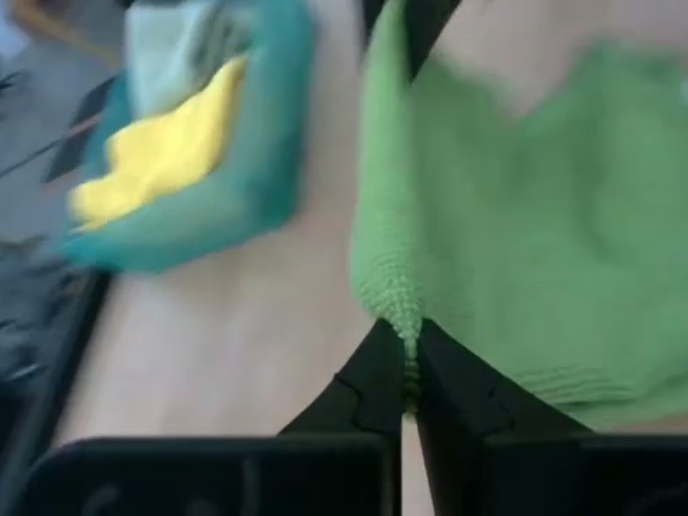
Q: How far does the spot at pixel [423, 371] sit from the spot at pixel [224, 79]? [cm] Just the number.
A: 27.8
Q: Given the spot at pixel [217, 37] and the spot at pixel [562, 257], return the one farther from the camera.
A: spot at pixel [217, 37]
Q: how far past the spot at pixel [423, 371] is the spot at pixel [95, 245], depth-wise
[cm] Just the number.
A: 25.1
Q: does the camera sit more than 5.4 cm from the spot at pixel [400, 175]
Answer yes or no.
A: yes
